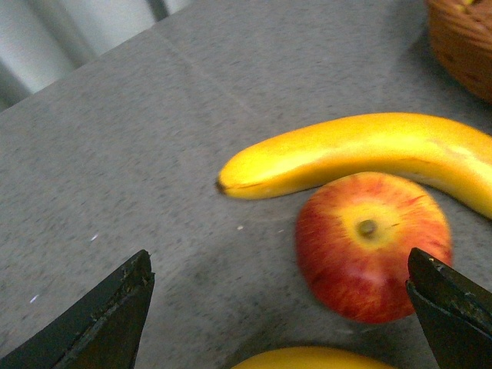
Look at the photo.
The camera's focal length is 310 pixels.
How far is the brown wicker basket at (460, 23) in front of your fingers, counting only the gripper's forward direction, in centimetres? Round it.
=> 15 cm
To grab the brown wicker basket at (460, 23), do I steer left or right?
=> right
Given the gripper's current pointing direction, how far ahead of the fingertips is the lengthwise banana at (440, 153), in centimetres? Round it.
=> 8 cm
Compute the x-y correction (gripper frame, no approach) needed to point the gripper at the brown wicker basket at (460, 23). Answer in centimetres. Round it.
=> 13 cm right, then 6 cm up
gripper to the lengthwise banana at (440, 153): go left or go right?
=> right
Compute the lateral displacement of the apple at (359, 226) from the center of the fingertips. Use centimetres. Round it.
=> 4 cm right
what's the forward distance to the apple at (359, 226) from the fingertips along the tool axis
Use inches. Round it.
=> 1 in
